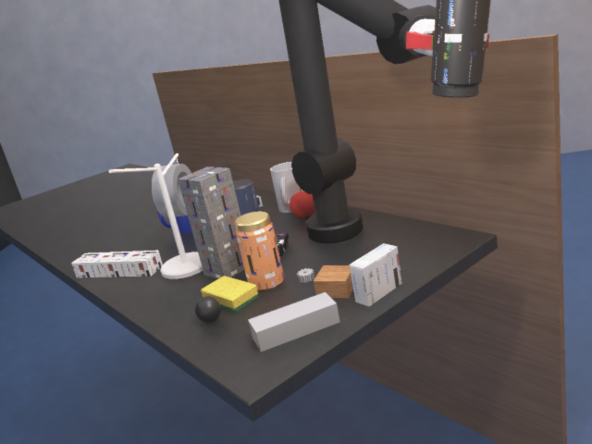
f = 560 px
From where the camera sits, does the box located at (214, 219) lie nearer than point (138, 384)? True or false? true
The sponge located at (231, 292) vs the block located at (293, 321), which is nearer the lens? block
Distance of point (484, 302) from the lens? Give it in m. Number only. 1.381
